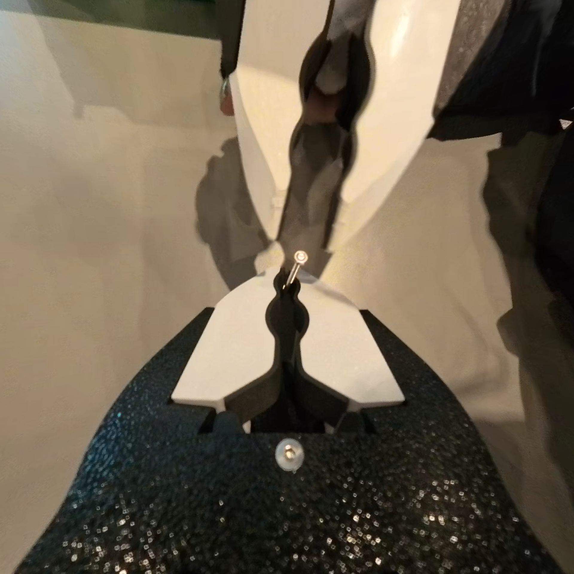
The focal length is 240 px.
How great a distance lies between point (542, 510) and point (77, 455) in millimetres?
238

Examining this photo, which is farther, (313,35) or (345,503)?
(313,35)

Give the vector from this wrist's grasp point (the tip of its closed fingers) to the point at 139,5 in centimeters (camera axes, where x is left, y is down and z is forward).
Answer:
(11.7, -21.3, 4.6)

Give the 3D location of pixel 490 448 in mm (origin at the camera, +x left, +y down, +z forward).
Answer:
(-115, 91, 136)

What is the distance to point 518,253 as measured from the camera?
176mm

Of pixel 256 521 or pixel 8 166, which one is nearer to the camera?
pixel 256 521

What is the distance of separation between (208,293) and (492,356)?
0.587ft

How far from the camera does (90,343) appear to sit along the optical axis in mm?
123

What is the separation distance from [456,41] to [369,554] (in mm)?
136

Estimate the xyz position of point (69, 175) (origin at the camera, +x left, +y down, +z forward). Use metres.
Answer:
(0.131, -0.068, 0.146)

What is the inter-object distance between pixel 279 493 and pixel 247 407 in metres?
0.026

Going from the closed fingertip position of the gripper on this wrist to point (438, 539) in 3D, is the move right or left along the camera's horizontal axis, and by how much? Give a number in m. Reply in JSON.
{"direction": "right", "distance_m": 0.025}

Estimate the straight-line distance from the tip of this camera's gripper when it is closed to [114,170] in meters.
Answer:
0.125

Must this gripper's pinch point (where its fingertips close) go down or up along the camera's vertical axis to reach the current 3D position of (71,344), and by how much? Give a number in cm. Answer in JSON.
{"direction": "down", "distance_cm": 3.8}

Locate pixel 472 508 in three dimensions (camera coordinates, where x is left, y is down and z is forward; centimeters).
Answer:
(-3.3, 3.9, 4.3)

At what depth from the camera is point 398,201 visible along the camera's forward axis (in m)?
0.174

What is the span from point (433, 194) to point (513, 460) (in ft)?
0.570

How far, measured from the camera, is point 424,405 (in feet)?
0.206

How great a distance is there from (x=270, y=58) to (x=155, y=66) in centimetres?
15.8

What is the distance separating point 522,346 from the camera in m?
0.156

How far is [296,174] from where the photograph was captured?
0.553ft

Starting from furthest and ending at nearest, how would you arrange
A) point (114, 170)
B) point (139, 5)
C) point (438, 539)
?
point (139, 5) → point (114, 170) → point (438, 539)

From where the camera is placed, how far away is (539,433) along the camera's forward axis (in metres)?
0.142

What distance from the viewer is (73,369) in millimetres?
119

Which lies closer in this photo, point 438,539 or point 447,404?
point 438,539

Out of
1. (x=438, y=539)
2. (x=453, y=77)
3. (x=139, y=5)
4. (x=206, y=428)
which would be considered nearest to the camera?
(x=438, y=539)

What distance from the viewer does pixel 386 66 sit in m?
0.080
